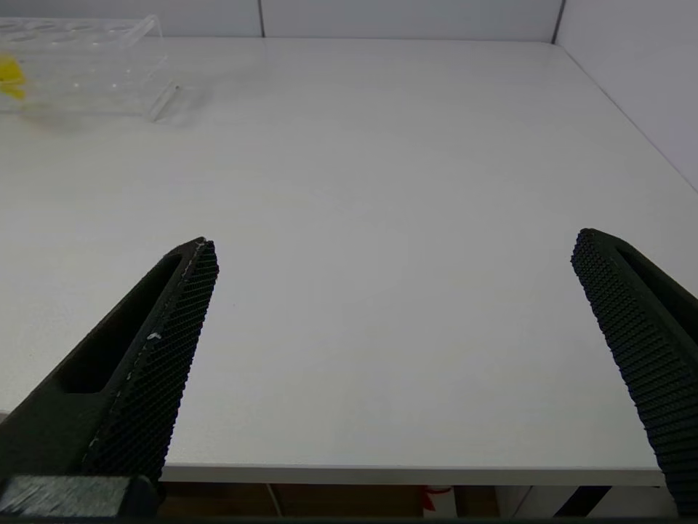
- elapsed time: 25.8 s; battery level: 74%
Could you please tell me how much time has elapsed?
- 25.8 s
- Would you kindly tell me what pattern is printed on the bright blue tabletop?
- The tabletop is actually plain white, with no printed pattern to be seen.
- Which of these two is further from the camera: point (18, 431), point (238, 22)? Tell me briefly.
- Point (238, 22) is further.
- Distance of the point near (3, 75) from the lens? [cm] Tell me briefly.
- It's roughly 47.7 cm from the lens.
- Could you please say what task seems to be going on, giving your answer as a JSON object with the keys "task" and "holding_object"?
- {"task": "unclear; the open gripper is over a mostly empty surface", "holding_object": false}
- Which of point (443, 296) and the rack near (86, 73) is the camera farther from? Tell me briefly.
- My answer is the rack near (86, 73).
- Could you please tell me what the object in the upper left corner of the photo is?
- It is a clear, transparent plastic rack or box-like holder with something yellow at its left side.
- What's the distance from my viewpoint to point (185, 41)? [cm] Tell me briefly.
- Somewhere near 68.4 cm.
